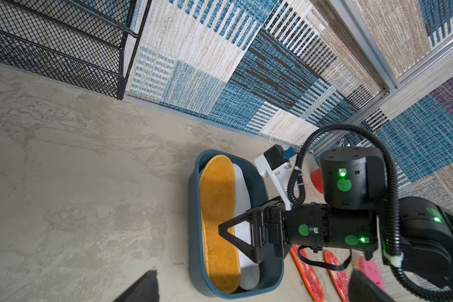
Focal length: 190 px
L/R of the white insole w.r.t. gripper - left
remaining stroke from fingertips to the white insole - 7.3 inches
